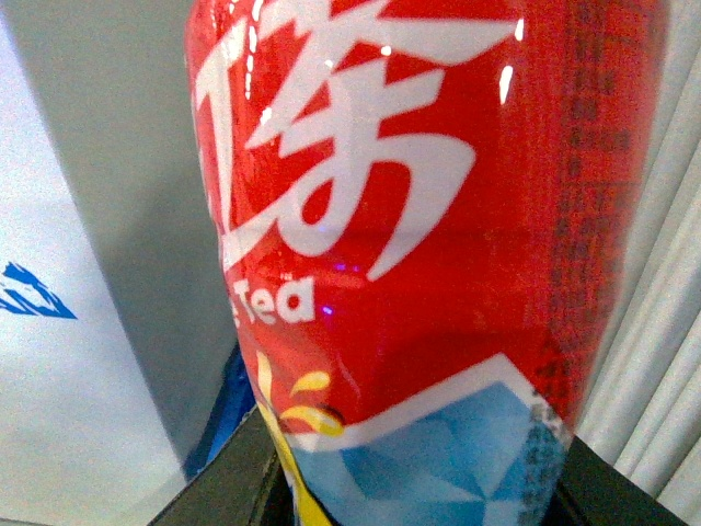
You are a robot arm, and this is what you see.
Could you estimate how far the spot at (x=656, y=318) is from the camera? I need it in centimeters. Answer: 38.6 cm
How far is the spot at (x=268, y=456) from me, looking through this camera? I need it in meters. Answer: 0.068 m
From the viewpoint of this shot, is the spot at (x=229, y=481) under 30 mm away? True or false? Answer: False
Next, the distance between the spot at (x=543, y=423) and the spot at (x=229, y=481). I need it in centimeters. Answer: 4.7 cm
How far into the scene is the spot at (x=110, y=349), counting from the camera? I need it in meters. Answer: 0.345 m
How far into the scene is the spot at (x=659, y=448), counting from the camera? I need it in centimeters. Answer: 39.5 cm
